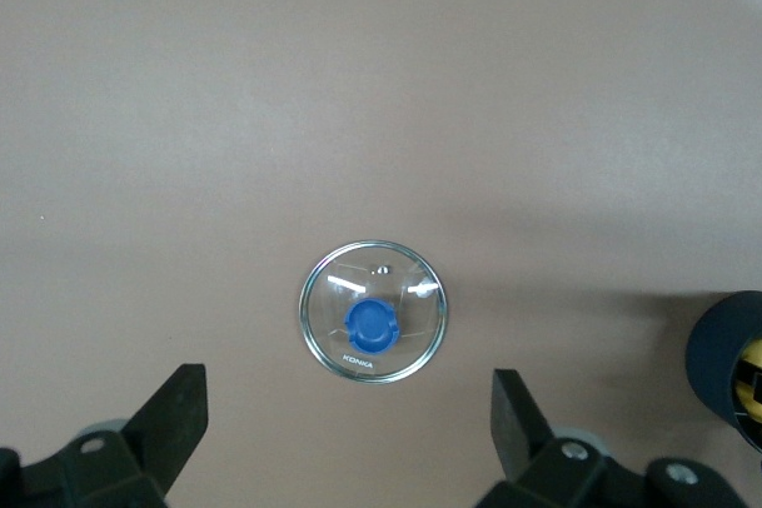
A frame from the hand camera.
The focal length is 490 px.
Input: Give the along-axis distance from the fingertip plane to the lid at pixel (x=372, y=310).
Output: Roughly 0.355 m ahead of the tips.
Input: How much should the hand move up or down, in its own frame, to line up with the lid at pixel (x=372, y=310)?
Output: The gripper should go 0.075 m down.
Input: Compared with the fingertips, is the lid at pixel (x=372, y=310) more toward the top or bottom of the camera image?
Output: The lid at pixel (x=372, y=310) is nearer the top of the camera image than the fingertips.
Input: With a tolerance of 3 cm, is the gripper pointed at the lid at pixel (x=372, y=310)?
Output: no
